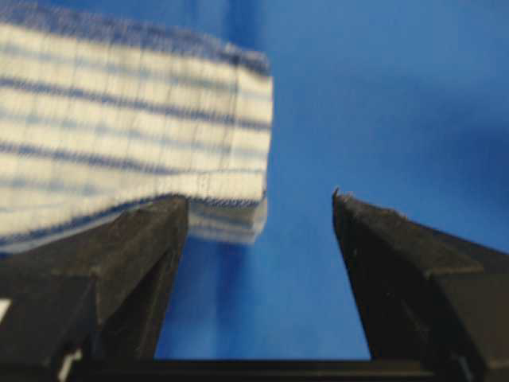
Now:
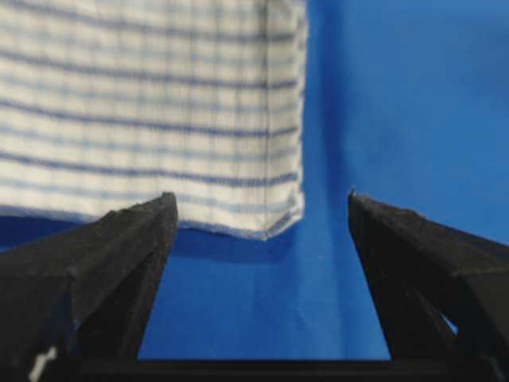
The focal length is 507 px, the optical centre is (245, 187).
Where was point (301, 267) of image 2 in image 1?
out of view
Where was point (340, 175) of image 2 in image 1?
[235, 292]
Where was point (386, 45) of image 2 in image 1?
[313, 120]
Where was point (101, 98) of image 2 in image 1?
out of view
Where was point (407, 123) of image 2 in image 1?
[327, 226]
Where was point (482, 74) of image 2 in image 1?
[425, 165]
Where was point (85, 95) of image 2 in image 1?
out of view
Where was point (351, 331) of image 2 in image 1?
out of view
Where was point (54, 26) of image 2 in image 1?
out of view
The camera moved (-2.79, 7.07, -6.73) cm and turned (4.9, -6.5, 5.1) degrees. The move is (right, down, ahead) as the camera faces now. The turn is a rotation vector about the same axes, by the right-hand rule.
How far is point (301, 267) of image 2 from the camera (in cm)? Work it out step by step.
In image 1: out of view, so can't triangulate
Estimated depth ~ 26.8 cm
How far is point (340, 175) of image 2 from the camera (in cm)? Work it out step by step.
In image 1: (235, 292)
Lens distortion: small
With the camera's turn undone = (235, 292) rotated by (-4.9, 6.5, -5.1) degrees = (305, 337)
Shift in y = 337 - 175 = 162 px
Pixels from centre = 337 - 187 = 150 px
Depth = (focal length * move down - pixels from centre * move ahead) / shift = (507 * 7.07 - 150 * (-6.73)) / 162 = (3584.49 - (-1009.5)) / 162 = 4593.99 / 162 = 28.4 cm
